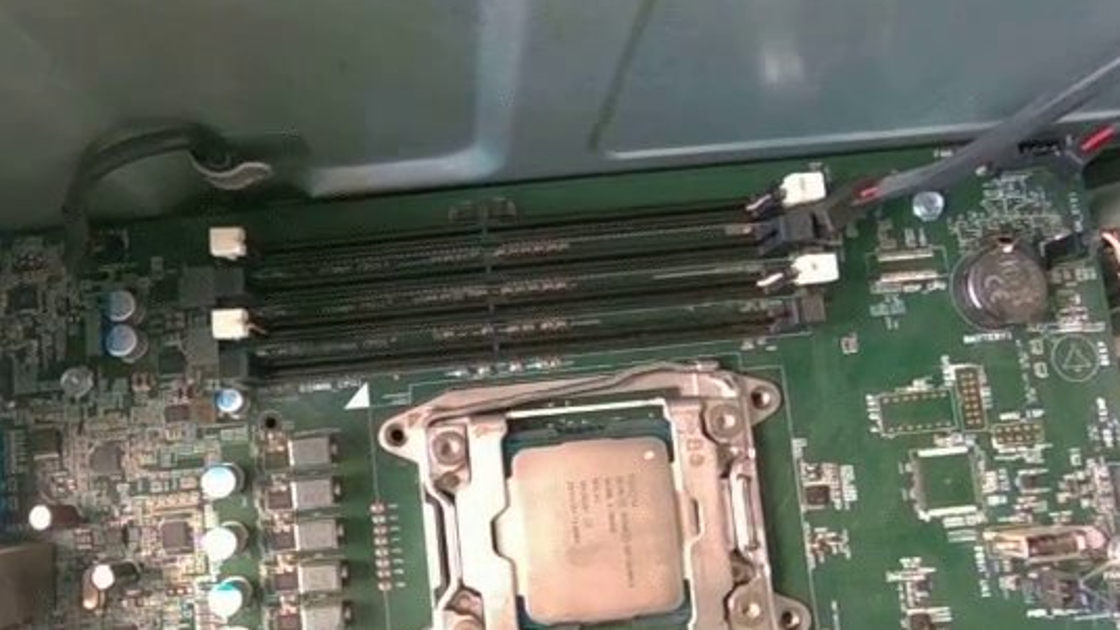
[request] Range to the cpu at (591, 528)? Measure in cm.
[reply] 20.2 cm.
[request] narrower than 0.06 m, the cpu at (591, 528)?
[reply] Yes.
